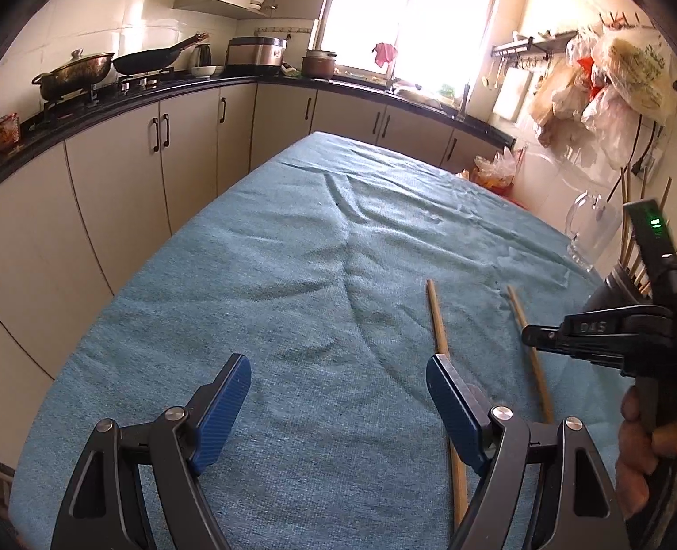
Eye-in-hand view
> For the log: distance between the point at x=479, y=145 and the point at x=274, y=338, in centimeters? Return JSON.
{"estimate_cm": 149.1}
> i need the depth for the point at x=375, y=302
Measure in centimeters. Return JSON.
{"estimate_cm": 19.7}
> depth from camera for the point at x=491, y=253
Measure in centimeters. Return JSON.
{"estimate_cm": 30.3}
